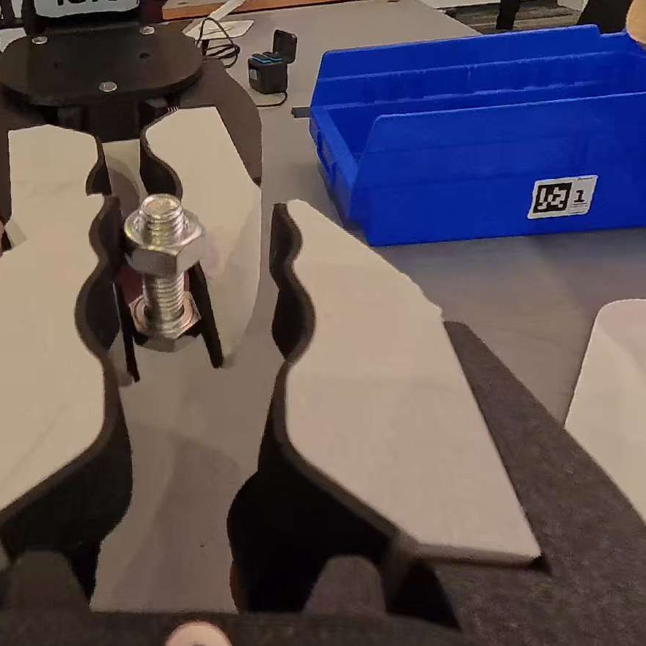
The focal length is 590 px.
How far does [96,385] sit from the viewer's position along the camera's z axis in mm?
76

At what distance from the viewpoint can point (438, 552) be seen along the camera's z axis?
6.9 centimetres

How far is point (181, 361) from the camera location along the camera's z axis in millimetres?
341

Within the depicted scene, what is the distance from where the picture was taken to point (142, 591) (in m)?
0.232

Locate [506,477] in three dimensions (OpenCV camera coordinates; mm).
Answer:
(20, 17, 78)

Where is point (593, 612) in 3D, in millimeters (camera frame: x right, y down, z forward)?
(24, 27, 67)

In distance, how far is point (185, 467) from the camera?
0.919 ft

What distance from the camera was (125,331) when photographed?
0.505ft

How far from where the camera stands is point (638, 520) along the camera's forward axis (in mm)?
77

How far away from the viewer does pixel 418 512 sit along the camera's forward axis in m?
0.072

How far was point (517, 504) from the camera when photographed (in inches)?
2.96
